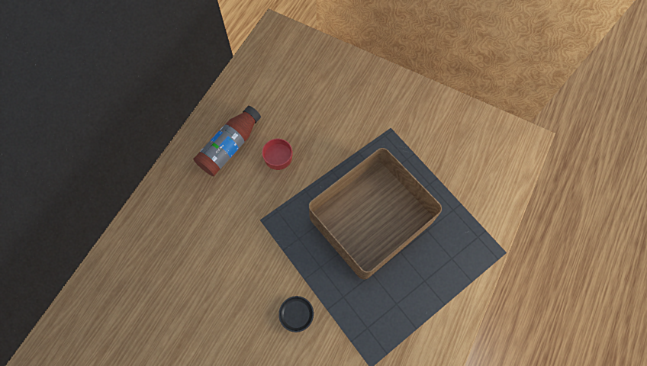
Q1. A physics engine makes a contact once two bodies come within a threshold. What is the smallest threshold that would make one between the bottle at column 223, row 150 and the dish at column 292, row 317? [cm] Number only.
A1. 23.4

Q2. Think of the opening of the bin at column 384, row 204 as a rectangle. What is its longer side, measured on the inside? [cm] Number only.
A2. 15.6

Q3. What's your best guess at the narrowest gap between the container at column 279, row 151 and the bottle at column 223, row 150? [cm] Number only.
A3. 3.2

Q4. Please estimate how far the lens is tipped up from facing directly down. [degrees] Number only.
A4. 22

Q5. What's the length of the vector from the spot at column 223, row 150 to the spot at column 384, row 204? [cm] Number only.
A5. 27.7

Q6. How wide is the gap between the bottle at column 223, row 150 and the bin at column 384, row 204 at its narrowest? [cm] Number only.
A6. 16.3

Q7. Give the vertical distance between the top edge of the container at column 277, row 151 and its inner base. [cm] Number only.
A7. 1.6

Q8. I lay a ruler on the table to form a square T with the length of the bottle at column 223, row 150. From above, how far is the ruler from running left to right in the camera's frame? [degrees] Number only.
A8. 35

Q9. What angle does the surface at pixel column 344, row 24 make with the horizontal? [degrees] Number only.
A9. 90

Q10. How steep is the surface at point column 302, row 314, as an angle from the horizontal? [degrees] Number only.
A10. 0

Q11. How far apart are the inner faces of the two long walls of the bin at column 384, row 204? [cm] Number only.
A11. 13.6

